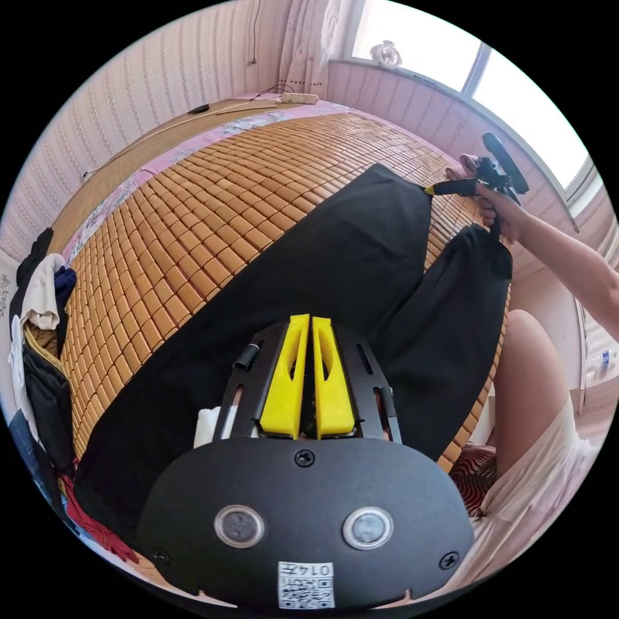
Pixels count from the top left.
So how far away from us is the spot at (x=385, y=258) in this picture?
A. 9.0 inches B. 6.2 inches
A.
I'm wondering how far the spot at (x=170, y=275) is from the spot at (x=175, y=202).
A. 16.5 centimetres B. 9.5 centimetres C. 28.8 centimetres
A.
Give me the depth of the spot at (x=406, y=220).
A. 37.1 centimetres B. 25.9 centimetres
B.
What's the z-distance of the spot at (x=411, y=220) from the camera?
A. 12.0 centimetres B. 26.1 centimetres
B.
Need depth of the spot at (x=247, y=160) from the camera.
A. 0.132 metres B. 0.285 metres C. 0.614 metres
B.
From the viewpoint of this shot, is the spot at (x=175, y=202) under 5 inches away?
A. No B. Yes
A.
